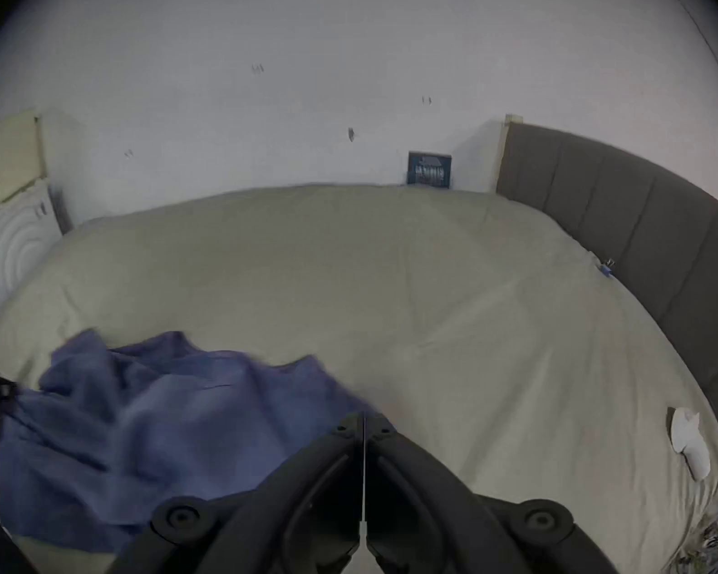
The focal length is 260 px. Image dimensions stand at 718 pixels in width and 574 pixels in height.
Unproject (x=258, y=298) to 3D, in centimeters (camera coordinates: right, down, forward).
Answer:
(-14.1, 1.5, 34.5)

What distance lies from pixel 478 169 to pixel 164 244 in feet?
3.657

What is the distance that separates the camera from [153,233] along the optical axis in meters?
0.574

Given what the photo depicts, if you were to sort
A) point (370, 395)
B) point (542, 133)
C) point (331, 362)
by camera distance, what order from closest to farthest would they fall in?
point (370, 395), point (331, 362), point (542, 133)

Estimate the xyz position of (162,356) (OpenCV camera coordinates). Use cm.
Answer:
(-23.4, 7.8, 24.0)

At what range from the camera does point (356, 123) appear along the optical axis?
82.2 cm

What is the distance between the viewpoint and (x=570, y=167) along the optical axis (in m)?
0.488

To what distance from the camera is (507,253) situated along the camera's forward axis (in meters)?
0.440

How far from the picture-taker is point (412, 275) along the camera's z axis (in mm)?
390

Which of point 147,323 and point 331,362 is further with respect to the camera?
point 147,323

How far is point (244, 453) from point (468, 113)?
1.144 meters

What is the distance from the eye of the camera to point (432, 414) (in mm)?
212

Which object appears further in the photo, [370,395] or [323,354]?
[323,354]

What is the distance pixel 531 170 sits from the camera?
660 mm

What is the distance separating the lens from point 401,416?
8.37 inches

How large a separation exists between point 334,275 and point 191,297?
0.228 metres

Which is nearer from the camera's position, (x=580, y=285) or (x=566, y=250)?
(x=580, y=285)

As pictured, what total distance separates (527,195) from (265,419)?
2.961ft

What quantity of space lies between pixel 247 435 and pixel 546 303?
0.417 metres

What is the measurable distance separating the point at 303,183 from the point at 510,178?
77.4 cm

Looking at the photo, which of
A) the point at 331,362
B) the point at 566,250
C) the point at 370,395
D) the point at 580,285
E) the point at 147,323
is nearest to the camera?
the point at 370,395

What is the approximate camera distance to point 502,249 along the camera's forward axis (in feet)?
1.492

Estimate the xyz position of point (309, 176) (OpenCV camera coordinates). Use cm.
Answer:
(-19.0, -42.1, 92.0)
